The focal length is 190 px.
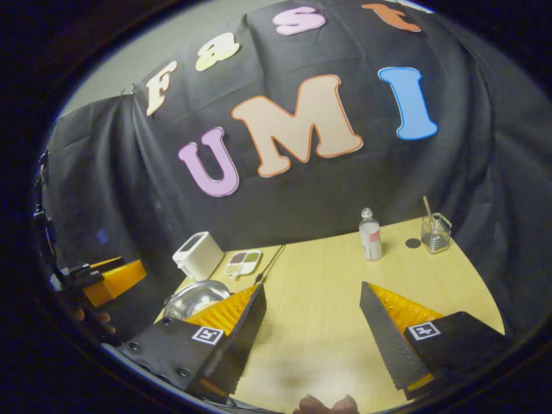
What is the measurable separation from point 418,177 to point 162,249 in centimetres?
127.4

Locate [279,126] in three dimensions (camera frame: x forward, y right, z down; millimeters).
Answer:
(559, 2, -302)

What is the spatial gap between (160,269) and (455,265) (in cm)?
116.3

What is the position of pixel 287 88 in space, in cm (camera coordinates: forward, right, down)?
(48.8, 1.4, -44.0)

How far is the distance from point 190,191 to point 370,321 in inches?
32.64

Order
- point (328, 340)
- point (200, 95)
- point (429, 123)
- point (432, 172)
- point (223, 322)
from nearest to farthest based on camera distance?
point (223, 322) < point (328, 340) < point (429, 123) < point (432, 172) < point (200, 95)

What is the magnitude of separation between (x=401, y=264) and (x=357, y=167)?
38.7 centimetres

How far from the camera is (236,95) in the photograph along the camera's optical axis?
0.540m

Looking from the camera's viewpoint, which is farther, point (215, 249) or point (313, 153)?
point (215, 249)

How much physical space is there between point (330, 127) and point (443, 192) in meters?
0.523

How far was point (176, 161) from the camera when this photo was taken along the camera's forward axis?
28.10 inches

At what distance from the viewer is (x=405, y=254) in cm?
46.6

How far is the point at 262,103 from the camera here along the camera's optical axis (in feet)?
1.749

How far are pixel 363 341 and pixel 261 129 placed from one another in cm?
74.5

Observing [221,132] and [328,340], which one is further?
[221,132]

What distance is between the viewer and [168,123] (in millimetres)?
634

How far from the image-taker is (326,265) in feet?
1.913

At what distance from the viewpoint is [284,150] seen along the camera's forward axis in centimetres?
59.5

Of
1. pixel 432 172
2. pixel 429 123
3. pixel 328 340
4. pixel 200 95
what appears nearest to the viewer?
pixel 328 340

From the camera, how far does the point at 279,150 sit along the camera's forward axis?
1.968 feet

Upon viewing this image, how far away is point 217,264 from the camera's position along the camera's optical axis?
78.2cm

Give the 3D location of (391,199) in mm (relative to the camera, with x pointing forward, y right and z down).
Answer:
(578, 417, -35)

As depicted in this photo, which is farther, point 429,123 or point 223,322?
point 429,123
